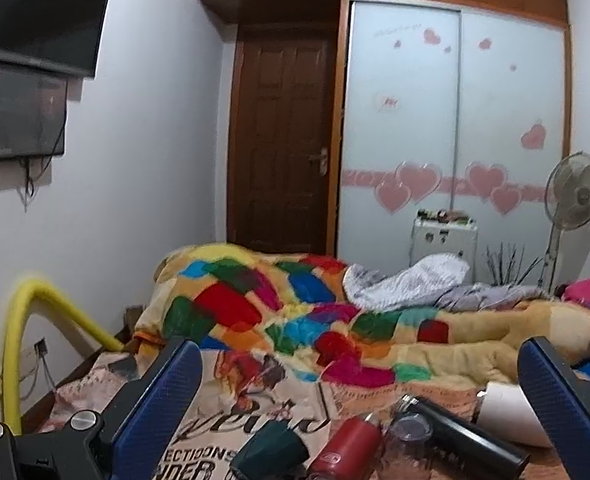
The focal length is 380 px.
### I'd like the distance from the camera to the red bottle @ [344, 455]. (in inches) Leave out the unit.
15.5

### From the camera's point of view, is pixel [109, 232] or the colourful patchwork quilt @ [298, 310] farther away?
pixel [109, 232]

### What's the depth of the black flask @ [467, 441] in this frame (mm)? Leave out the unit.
391

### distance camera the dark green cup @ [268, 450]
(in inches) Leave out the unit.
16.1

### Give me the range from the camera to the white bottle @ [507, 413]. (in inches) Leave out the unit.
16.4

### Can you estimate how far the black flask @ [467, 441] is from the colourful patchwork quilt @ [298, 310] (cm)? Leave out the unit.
75.5

